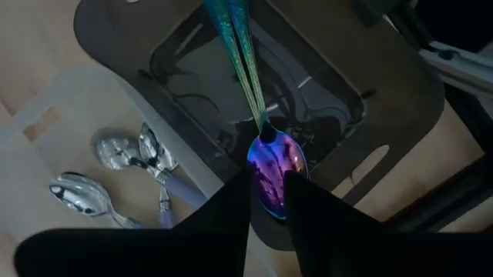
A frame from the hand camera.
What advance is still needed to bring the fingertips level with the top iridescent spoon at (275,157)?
5.2 centimeters.
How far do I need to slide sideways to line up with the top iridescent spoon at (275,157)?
Right 0.7 centimeters.
